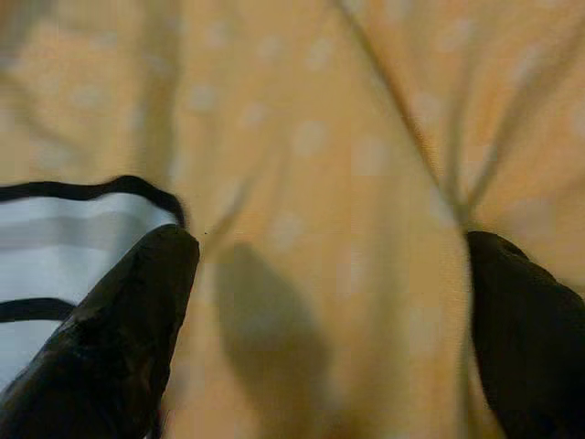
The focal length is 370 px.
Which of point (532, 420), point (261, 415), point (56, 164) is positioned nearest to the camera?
point (532, 420)

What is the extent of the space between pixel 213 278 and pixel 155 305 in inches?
1.57

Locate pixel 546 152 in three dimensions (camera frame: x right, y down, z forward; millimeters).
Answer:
(67, -17, 97)

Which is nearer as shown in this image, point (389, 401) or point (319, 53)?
point (389, 401)

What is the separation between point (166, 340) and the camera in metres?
0.075

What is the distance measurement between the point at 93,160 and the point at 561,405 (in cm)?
14.9

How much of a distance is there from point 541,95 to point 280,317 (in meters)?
0.093

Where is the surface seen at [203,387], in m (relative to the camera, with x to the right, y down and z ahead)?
(-0.025, 0.048, 0.102)

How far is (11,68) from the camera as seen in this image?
6.57 inches

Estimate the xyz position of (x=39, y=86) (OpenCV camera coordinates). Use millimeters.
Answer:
(-109, -56, 158)

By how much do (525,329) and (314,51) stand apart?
101 mm

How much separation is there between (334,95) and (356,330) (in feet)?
0.232

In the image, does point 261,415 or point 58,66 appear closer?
point 261,415

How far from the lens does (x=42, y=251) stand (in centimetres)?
11.8

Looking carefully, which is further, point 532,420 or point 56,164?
point 56,164

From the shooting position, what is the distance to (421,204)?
98mm

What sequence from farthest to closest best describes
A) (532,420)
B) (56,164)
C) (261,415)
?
(56,164) > (261,415) > (532,420)

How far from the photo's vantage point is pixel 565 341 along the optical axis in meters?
0.064

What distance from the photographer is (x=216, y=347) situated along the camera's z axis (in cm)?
10.5

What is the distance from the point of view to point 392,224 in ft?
0.325

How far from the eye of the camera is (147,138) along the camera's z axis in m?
0.134

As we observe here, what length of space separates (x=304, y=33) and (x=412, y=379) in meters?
0.112

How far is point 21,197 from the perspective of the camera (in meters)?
0.129
